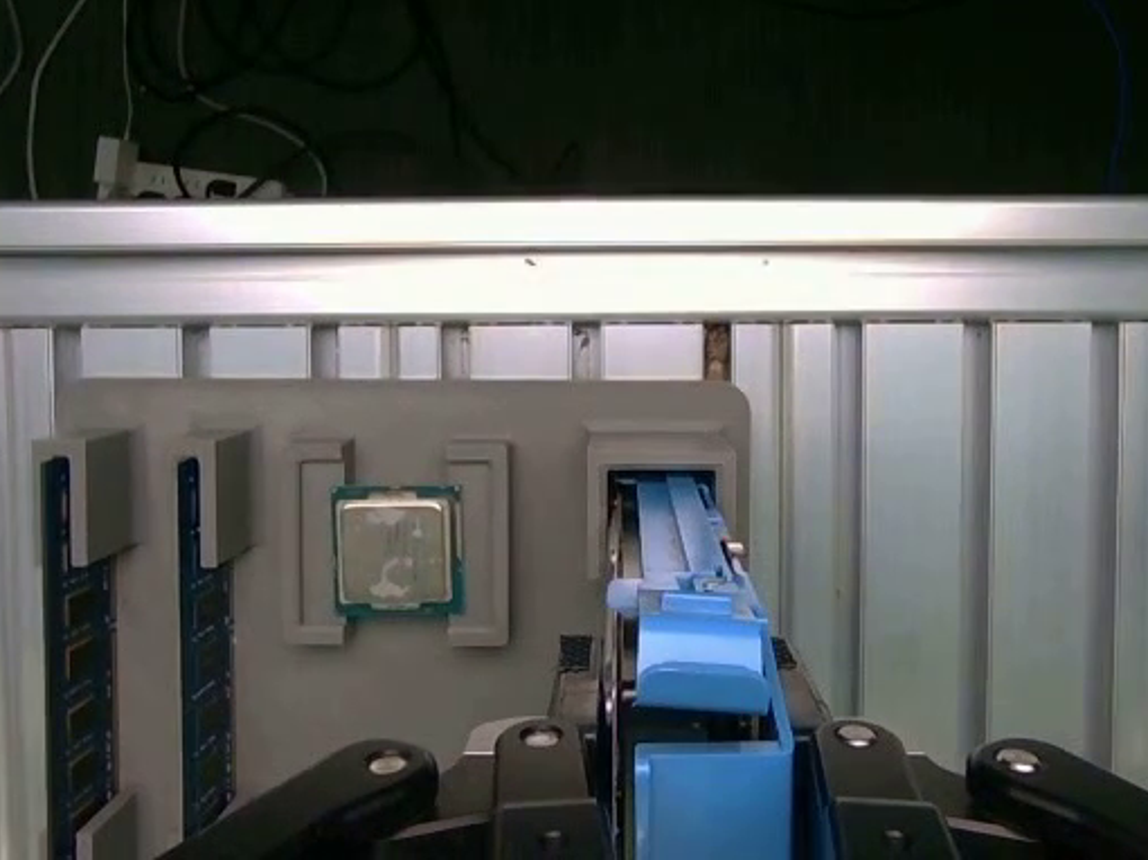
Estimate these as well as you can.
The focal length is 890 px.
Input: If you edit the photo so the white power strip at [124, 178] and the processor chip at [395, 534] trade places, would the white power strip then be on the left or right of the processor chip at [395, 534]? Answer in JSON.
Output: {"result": "right"}
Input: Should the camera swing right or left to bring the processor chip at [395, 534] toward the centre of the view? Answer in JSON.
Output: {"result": "left"}
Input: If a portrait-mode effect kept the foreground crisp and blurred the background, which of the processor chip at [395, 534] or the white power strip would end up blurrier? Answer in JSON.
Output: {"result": "the white power strip"}
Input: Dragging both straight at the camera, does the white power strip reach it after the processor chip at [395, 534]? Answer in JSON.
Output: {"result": "yes"}
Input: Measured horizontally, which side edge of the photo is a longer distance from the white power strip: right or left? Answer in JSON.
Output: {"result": "right"}
